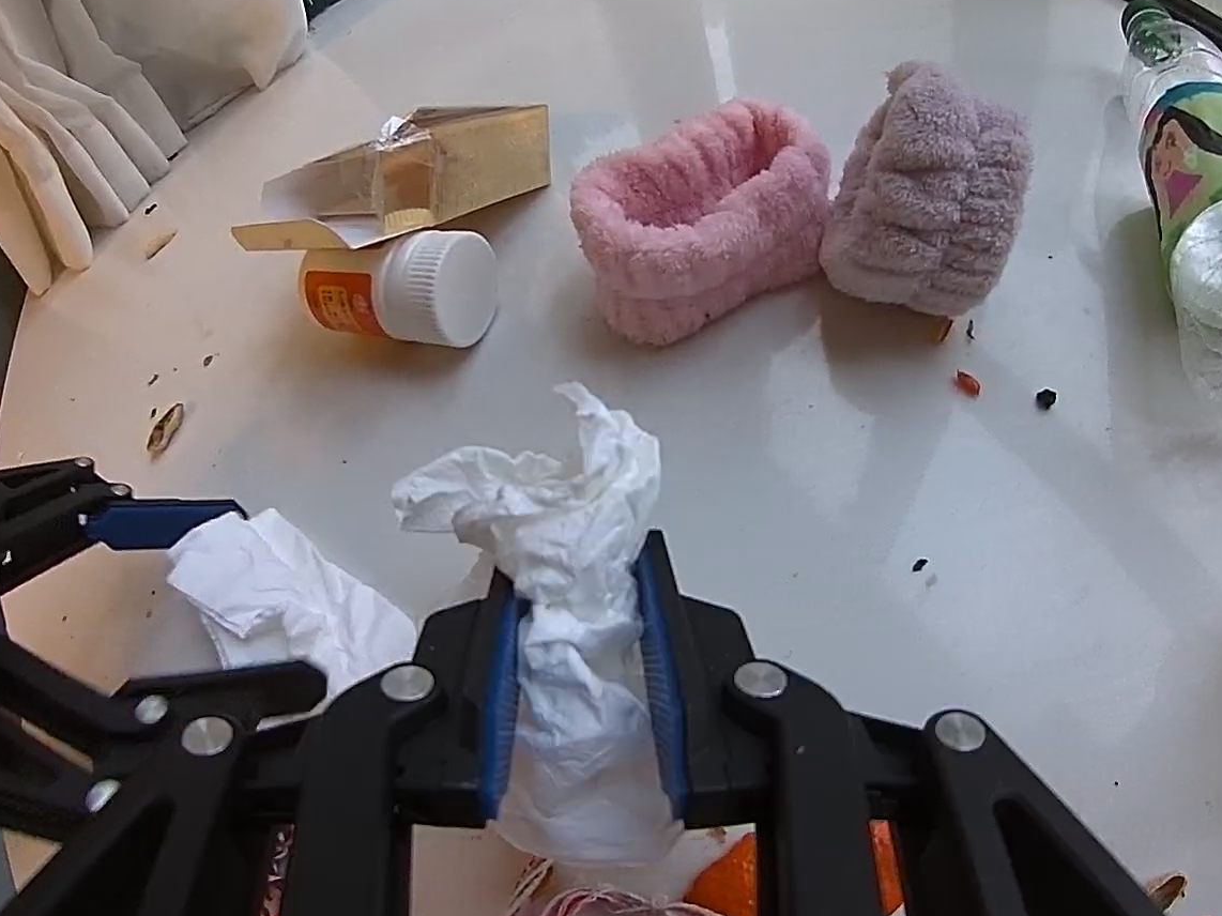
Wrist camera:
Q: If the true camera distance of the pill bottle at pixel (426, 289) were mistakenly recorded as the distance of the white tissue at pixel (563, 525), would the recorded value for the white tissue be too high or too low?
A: Too high.
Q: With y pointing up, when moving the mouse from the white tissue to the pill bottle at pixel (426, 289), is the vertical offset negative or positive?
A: Positive.
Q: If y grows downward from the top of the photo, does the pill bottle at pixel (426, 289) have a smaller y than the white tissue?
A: Yes.
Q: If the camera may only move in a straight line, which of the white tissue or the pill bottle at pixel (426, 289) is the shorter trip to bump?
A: The white tissue.
